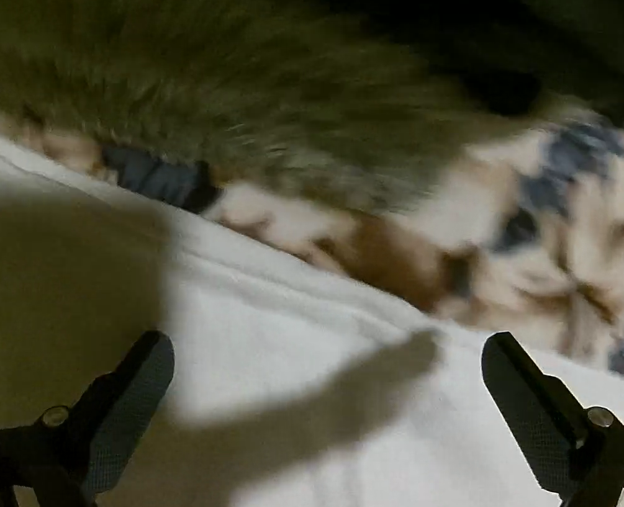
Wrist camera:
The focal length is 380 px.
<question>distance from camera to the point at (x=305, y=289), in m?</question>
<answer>The depth is 0.111 meters.</answer>
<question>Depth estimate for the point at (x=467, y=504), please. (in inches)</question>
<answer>Maybe 5.2 inches.</answer>
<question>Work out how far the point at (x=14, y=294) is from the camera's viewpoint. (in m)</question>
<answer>Close to 0.085 meters.</answer>
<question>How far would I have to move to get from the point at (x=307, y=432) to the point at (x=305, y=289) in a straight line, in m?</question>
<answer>Straight line: 0.046 meters.</answer>
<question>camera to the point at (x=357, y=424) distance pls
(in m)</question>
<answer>Roughly 0.116 meters from the viewpoint.</answer>
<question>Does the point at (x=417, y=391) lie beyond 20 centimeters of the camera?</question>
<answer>no</answer>
